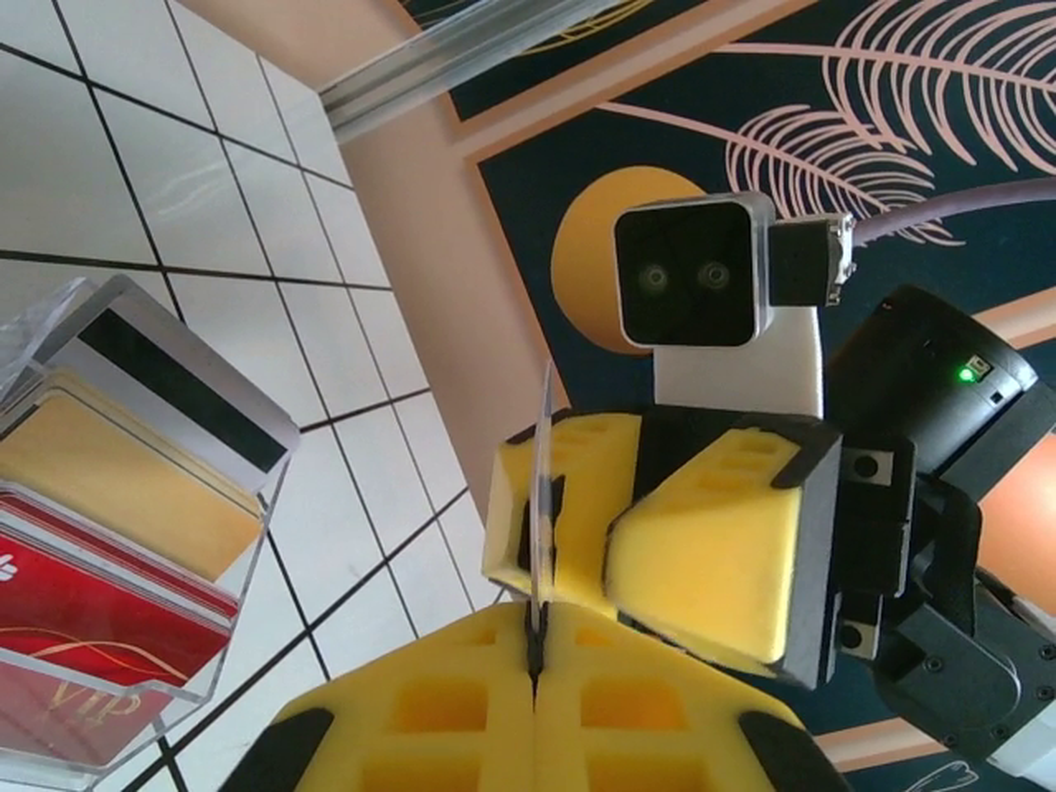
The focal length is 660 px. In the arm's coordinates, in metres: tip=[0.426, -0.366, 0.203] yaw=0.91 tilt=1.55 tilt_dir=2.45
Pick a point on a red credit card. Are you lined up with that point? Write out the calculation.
Red credit card: pixel (71, 617)
Where the gripper would land if it went straight down: left of the picture
Error right in the picture ≈ 0.004 m
Error up in the picture ≈ 0.061 m
Picture right, in the arm's axes = (cos(yaw), sin(yaw)) = (cos(0.91), sin(0.91)) = (0.614, 0.790)
Picture up, in the arm's axes = (-sin(yaw), cos(yaw)) = (-0.790, 0.614)
Move = error right · picture right + error up · picture up = 0.004 · (0.614, 0.790) + 0.061 · (-0.790, 0.614) = (-0.046, 0.041) m
Target = tip + move = (0.426, -0.366) + (-0.046, 0.041) = (0.380, -0.325) m
Length of the move = √((-0.046)² + 0.041²) = 0.062 m
Lined up (within 0.02 m)? 0.062 ≥ 0.02, so no
